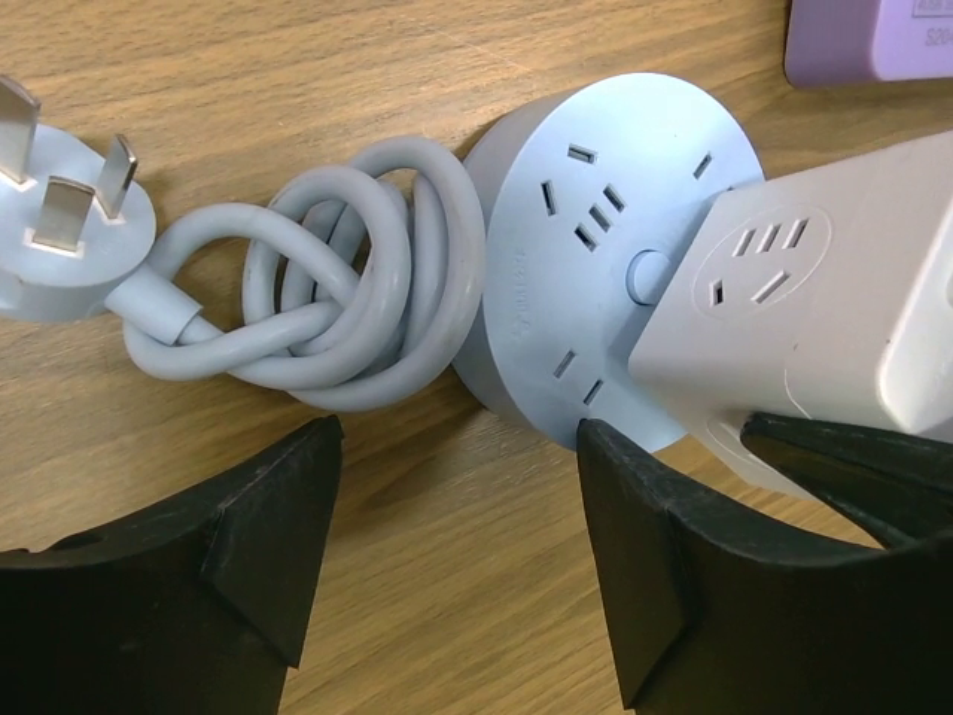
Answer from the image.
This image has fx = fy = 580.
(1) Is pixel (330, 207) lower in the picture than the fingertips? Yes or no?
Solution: no
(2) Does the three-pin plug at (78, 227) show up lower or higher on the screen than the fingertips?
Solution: higher
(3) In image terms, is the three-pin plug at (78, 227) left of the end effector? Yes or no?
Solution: yes
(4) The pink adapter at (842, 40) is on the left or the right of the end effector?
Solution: right
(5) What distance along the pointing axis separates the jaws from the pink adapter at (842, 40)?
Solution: 10.7 centimeters
